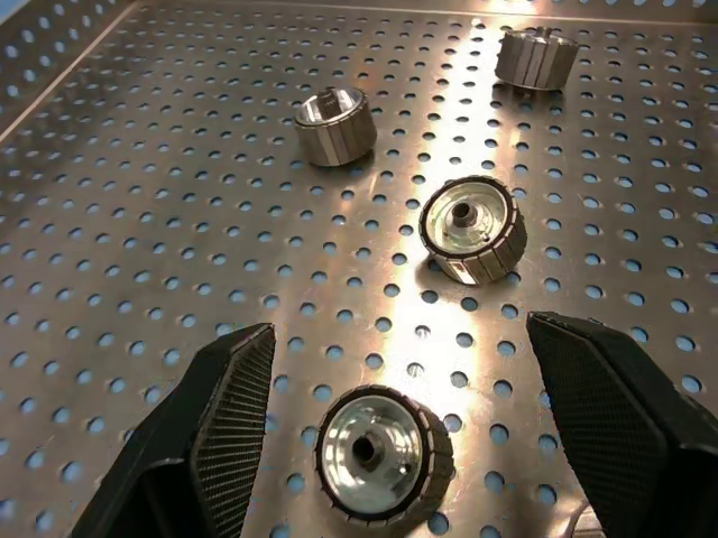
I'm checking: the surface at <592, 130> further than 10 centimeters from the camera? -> yep
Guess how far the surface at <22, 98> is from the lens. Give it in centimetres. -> 25.2 centimeters
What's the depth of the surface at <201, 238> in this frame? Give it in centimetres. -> 19.4 centimeters
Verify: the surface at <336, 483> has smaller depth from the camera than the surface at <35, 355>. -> yep
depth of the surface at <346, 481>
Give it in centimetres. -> 12.1 centimeters
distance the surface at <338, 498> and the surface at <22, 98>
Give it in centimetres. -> 28.4 centimeters
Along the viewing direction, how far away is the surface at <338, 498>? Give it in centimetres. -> 12.0 centimeters
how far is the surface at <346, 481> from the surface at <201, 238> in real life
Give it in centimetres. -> 12.3 centimeters
